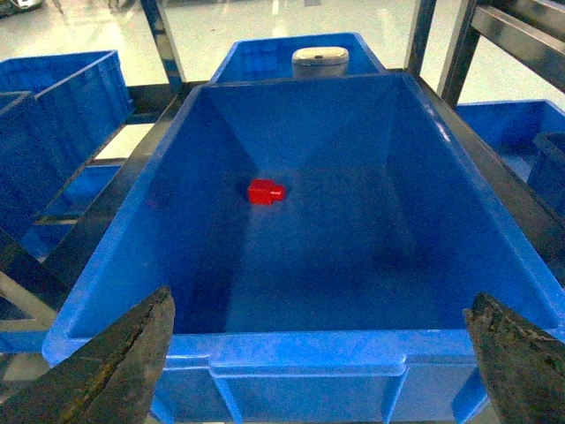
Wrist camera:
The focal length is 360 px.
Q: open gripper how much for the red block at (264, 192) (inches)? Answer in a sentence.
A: The real width of the red block at (264, 192) is roughly 2.5 inches.
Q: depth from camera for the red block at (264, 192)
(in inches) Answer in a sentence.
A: The red block at (264, 192) sits 23.5 inches from the camera.
